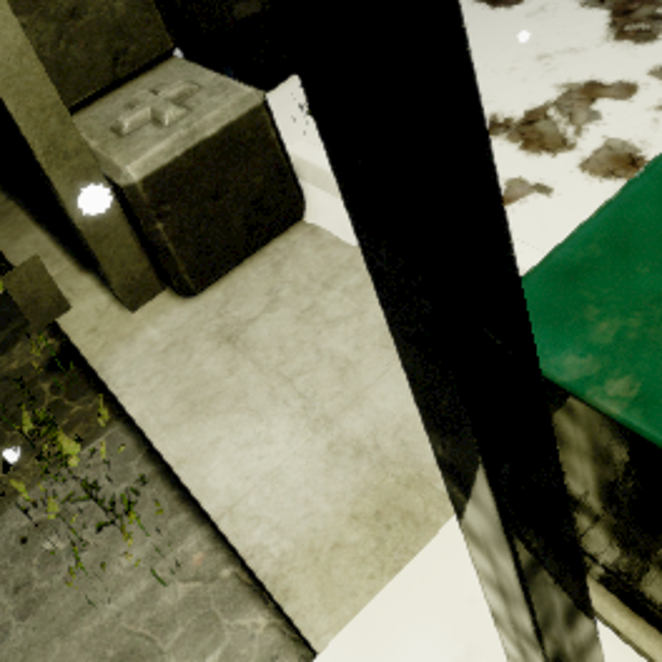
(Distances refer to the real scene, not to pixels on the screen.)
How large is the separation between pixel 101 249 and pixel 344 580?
7.59 ft

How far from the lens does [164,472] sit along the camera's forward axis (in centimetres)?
456

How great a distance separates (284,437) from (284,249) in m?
1.39

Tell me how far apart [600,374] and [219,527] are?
217 cm

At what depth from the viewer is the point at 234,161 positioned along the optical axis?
454cm

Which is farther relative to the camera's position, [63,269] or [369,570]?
[63,269]

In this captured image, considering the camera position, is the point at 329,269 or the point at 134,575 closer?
the point at 134,575

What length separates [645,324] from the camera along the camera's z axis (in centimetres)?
210

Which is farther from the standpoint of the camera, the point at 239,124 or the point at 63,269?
the point at 63,269

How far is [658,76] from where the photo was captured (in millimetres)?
4832

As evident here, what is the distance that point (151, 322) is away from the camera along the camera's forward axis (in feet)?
15.9

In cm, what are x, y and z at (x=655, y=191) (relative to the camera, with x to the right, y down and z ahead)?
(99, -44, 242)

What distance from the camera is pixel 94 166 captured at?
4.34 m

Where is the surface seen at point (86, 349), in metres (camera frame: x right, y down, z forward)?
(-1.44, 0.07, 4.84)

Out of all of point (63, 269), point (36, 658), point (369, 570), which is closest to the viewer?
point (369, 570)

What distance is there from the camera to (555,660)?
2066 mm

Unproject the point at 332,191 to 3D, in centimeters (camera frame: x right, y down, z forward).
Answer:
(0, -89, 492)

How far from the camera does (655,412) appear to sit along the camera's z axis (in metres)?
1.94

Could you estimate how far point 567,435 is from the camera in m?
2.23

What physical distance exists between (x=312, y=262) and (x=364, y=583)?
198cm

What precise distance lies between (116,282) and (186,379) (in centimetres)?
81

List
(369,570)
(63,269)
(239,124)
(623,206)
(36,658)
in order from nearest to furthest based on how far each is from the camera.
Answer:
(623,206), (369,570), (36,658), (239,124), (63,269)

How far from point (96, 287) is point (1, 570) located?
1.69 metres
